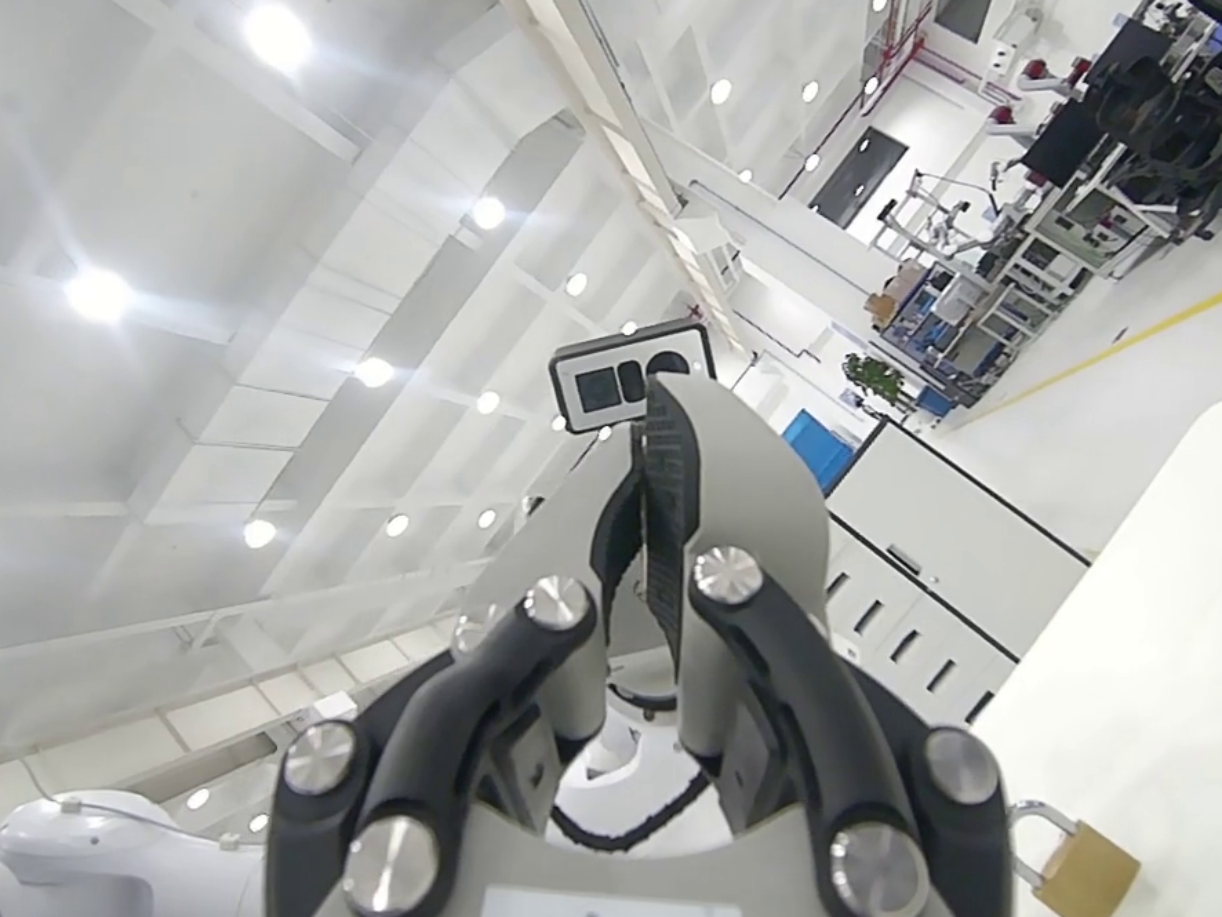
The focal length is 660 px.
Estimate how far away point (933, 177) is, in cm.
537.8
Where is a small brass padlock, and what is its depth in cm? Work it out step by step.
Location: (1084, 859)
Edge pixels: (1036, 897), (1087, 825)
Span in the image = √((1087 − 1036)² + (897 − 825)²) = 88 px
Physical span ≈ 4.4 cm
Depth = focal length × physical span ÷ span in the image = 660 × 4.4 ÷ 88 = 33.0 cm
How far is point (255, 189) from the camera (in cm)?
274.3
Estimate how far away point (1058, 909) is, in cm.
31.1
